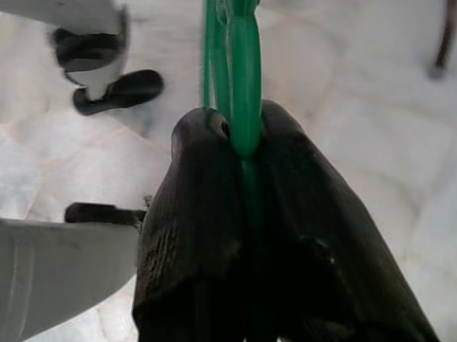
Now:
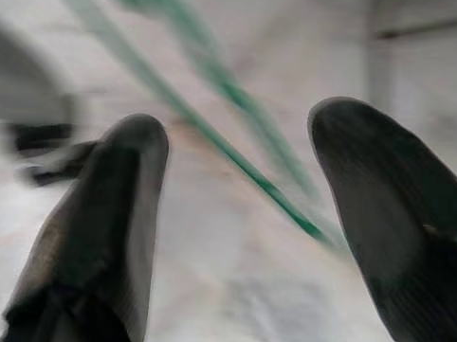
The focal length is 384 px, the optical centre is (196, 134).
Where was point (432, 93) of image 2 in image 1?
out of view
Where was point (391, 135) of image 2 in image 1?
on the gripper
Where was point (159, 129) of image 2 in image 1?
on the gripper
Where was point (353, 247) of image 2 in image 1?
on the gripper
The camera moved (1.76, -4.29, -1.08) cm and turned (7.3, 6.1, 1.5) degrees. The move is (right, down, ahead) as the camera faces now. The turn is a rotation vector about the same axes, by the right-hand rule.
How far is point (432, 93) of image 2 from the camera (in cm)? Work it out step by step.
Match in image 1: out of view, so can't triangulate
Depth ≈ 81.3 cm
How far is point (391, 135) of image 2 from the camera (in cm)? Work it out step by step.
Match in image 1: it moves with the camera, so can't triangulate
Depth ≈ 7.5 cm
